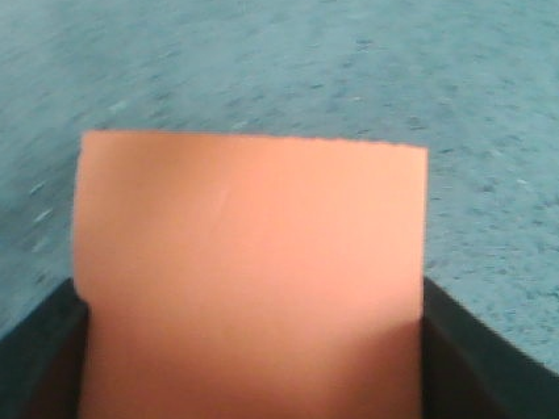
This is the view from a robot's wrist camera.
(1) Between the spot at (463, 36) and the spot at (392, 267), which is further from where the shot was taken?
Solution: Looking at the spot at (392, 267) and the spot at (463, 36), the one further back is the spot at (463, 36).
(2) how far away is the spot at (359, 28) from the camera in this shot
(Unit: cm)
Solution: The estimated depth of the spot at (359, 28) from the camera is 27.6 cm.
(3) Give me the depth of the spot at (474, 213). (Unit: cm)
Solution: From where the picture was taken, the spot at (474, 213) is about 27.0 cm away.
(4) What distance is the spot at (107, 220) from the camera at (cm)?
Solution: From where the picture was taken, the spot at (107, 220) is about 10.1 cm away.
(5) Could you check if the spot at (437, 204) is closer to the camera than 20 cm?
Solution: No.
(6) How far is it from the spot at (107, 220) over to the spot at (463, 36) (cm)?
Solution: The real-world distance between the spot at (107, 220) and the spot at (463, 36) is approximately 22.4 cm.
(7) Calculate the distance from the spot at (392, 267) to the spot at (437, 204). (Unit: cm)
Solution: The real-world distance between the spot at (392, 267) and the spot at (437, 204) is approximately 17.1 cm.
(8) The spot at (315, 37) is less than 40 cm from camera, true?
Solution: Yes.
